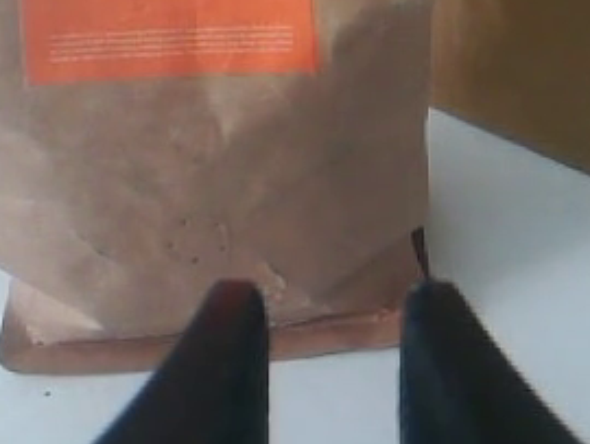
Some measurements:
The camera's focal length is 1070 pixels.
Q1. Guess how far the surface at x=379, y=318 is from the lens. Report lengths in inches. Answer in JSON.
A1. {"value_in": 12.2}

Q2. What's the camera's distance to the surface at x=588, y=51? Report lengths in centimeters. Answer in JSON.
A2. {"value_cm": 30.5}

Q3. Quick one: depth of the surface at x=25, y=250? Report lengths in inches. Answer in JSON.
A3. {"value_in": 11.0}

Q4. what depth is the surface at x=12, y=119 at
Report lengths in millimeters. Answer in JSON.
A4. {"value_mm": 249}

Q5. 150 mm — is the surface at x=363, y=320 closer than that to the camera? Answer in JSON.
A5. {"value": false}

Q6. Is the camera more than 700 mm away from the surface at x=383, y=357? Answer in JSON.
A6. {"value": false}

